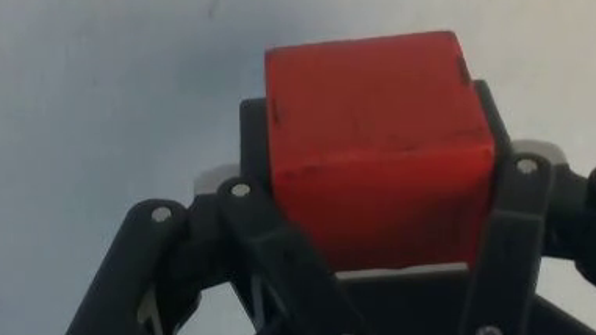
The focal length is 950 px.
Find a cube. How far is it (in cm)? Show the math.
Position in the image: (376, 149)
Edges: (269, 157), (496, 147)
Apparent span = √((496 − 269)² + (157 − 147)²) = 227 px
Physical span ≈ 4.2 cm
Depth = focal length × physical span ÷ apparent span = 950 × 4.2 ÷ 227 = 17.6 cm
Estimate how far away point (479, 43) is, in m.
0.35
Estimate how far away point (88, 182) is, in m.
0.39
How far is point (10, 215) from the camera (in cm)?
40.0
